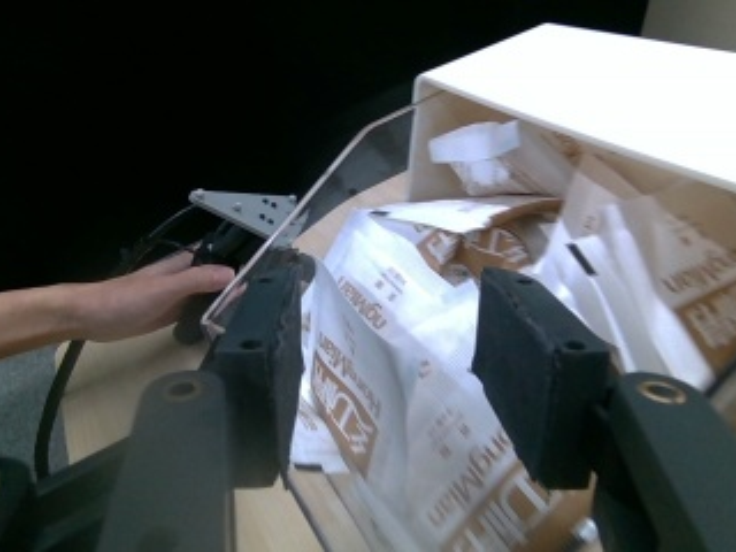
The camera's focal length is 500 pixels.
**Question:** What's the z-distance of the white box at column 654, row 104 from the camera?
**Answer:** 138 mm.

**Question:** Find any packets and give the pixel.
**Answer:** column 378, row 277

**Question:** Could you work out the distance between pixel column 254, row 235 and pixel column 534, row 44?
**Answer:** 247 mm or so.

**Question:** Measure pixel column 543, row 527 to pixel column 353, row 472, straight line.
**Answer:** My estimate is 54 mm.

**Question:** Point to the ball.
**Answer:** I'd need a view that shows the ball, and this one doesn't.

